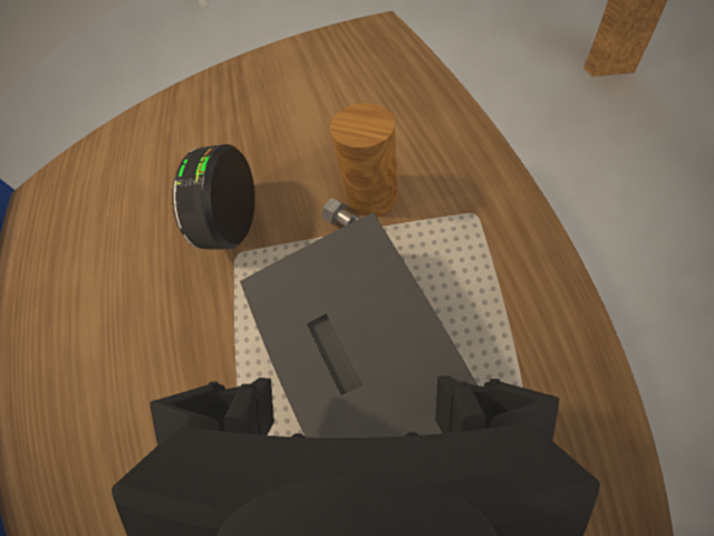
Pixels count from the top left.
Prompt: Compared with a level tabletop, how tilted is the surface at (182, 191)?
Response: 26°

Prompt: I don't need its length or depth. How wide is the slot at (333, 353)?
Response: 13 millimetres

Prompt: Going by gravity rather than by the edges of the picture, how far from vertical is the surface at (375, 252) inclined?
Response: 90°

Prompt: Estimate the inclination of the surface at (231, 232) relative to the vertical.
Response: 0°

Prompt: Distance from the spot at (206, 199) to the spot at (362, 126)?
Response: 117 millimetres

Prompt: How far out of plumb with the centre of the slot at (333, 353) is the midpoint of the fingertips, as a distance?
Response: 31 millimetres

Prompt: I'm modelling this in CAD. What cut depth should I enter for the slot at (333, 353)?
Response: 4 millimetres

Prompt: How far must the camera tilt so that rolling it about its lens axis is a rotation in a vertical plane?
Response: 67°

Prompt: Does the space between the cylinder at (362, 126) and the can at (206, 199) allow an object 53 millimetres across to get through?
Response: yes

